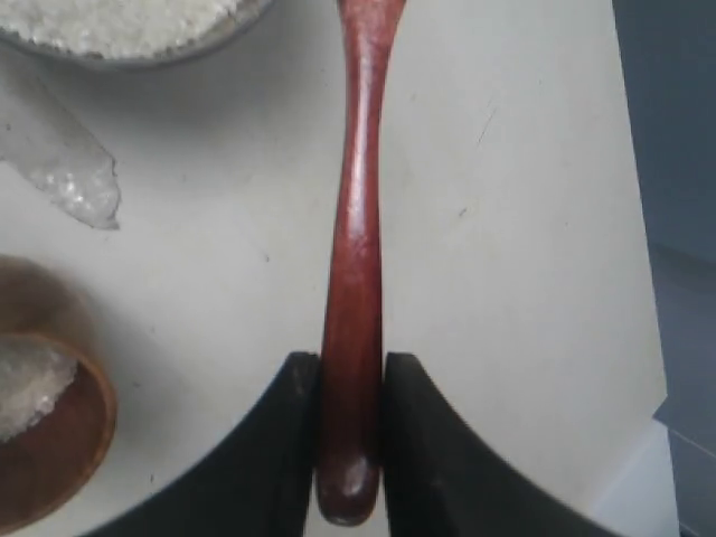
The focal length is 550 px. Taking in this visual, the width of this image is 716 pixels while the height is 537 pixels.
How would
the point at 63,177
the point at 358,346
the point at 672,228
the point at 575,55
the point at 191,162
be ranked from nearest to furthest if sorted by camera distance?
the point at 358,346 → the point at 63,177 → the point at 191,162 → the point at 575,55 → the point at 672,228

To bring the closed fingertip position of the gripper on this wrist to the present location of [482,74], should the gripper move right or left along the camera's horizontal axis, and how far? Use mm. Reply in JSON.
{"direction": "right", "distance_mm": 78}

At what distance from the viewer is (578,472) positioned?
578 mm

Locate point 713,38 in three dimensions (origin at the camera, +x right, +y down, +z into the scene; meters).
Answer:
(0.253, -0.147, 0.394)

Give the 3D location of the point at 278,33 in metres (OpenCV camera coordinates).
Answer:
(-0.037, -0.100, 0.259)

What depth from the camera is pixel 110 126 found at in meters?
0.229

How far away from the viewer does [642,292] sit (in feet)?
1.781

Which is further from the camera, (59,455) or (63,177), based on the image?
(63,177)

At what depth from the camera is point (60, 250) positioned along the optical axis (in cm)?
23.1

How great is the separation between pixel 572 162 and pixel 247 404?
29.1cm

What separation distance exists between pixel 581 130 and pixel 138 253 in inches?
12.77

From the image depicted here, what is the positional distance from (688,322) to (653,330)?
0.108 feet

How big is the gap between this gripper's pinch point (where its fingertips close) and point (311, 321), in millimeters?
198

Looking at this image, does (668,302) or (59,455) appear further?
(668,302)

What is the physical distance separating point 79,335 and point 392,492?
0.396ft

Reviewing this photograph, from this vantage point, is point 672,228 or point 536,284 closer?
point 536,284

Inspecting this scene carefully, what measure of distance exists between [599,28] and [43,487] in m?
0.415

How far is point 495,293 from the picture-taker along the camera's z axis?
16.08 inches

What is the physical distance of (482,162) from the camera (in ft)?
1.189

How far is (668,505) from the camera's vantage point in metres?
0.747

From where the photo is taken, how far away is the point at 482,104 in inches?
13.70

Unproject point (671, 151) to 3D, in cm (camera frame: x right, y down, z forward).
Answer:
(26.1, -7.8, 46.1)

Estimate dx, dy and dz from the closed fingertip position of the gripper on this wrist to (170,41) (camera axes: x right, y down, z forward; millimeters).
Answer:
(-60, -98, 61)

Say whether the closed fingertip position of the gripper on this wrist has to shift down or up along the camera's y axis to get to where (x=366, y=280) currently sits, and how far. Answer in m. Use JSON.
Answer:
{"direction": "up", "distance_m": 0.025}

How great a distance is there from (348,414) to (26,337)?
10.5 cm

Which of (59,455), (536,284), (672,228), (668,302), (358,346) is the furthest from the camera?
(668,302)

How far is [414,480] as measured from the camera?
0.077m
